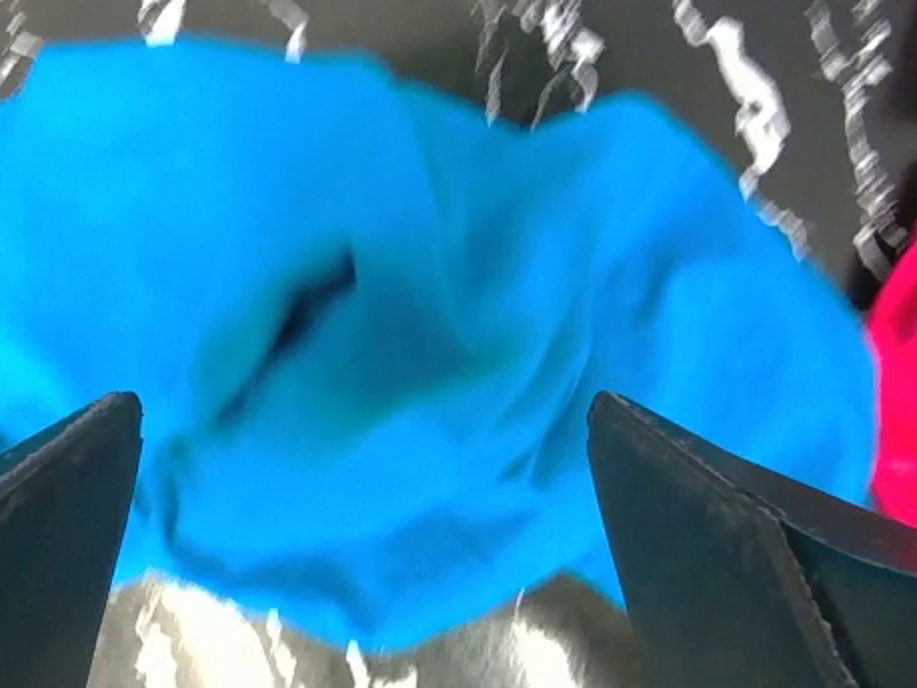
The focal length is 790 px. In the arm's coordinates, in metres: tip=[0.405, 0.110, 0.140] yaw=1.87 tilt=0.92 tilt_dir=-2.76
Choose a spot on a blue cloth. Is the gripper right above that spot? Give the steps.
Blue cloth: pixel (365, 465)
Spot straight below the gripper: (404, 384)
Error right in the image ~ -0.006 m
Error up in the image ~ -0.018 m
Image right, in the arm's axes = (cos(yaw), sin(yaw)) = (cos(1.87), sin(1.87)) = (-0.295, 0.956)
Image up, in the arm's axes = (-sin(yaw), cos(yaw)) = (-0.956, -0.295)
Move = error right * image right + error up * image up = -0.006 * (-0.295, 0.956) + (-0.018) * (-0.956, -0.295) = (0.019, 0.000) m
Target = tip + move = (0.405, 0.110) + (0.019, 0.000) = (0.424, 0.110) m
Length of the move = sqrt(0.019**2 + 0.000**2) = 0.019 m
Lined up (within 0.02 m)? 0.019 < 0.02, so yes
